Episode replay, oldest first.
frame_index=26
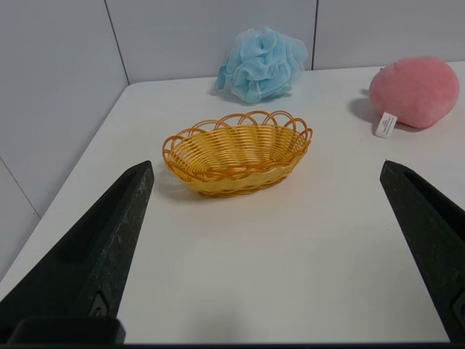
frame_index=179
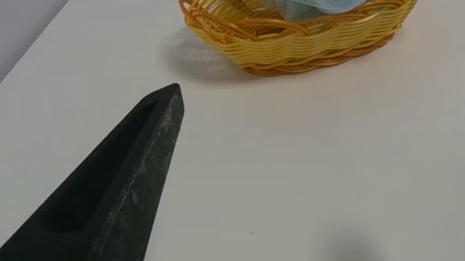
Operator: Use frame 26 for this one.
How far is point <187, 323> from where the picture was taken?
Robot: 261 millimetres
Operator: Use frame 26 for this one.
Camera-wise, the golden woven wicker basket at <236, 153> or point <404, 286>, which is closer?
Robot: Point <404, 286>
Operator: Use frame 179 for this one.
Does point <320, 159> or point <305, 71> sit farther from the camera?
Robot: Point <305, 71>
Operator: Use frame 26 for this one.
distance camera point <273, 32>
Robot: 508 millimetres
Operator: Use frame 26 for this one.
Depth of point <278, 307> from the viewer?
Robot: 264 millimetres
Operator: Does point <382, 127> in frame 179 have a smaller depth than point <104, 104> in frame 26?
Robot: Yes
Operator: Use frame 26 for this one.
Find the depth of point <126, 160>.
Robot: 459 millimetres
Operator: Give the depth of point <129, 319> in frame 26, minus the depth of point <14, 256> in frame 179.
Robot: 191 millimetres
